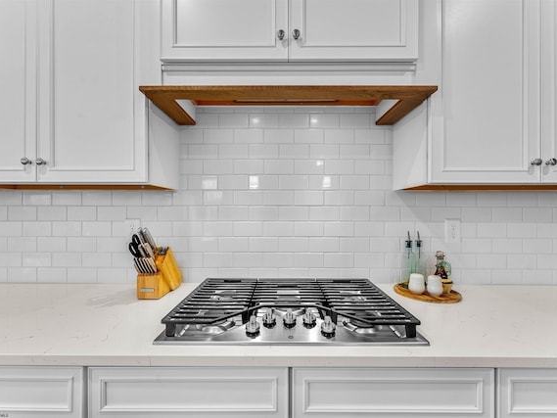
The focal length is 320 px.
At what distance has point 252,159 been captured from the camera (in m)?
1.72

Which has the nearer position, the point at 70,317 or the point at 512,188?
the point at 70,317

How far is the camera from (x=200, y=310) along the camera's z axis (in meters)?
1.18

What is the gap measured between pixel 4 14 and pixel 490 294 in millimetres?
2492

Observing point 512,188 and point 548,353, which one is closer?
point 548,353

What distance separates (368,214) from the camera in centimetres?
172

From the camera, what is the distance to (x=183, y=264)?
1730mm

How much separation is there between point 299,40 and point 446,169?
78cm

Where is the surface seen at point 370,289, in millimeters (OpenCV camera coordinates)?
(432, 376, 1510)

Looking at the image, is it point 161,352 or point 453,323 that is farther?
point 453,323

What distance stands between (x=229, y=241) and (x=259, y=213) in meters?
0.22

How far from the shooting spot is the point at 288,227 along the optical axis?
173 centimetres

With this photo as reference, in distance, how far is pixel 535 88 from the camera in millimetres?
1296

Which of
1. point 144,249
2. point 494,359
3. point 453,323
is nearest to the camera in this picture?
point 494,359

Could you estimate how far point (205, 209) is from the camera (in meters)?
1.73

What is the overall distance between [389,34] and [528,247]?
133cm

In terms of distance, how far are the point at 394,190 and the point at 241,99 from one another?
0.91 m

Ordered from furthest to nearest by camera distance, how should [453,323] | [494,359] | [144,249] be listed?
1. [144,249]
2. [453,323]
3. [494,359]

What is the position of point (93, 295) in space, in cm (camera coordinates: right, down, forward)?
(-87, 41, 152)

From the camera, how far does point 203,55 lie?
1.25 meters

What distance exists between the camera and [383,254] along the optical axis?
5.66 feet

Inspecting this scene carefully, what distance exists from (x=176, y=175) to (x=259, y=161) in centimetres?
44

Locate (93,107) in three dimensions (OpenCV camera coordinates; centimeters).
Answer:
(-75, -41, 131)
